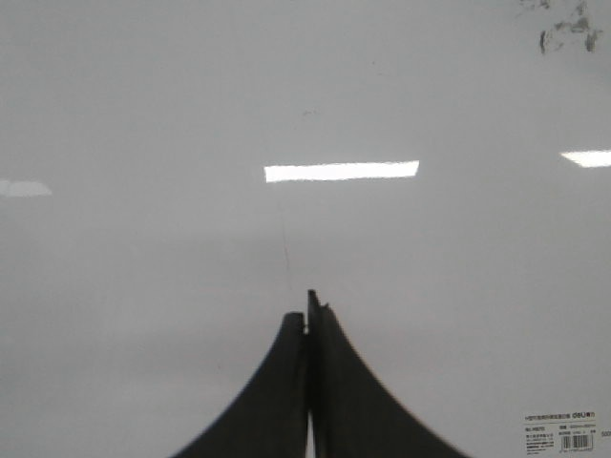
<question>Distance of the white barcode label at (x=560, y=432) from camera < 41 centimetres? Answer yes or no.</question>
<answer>yes</answer>
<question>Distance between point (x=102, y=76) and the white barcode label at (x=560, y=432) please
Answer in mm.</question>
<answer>374 millimetres</answer>
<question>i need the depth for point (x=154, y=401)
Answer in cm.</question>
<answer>29.8 centimetres</answer>
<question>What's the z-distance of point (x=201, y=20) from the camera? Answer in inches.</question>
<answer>12.6 inches</answer>
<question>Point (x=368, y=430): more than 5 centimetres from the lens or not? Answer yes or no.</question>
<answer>yes</answer>
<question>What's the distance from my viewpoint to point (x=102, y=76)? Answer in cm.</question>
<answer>31.9 centimetres</answer>
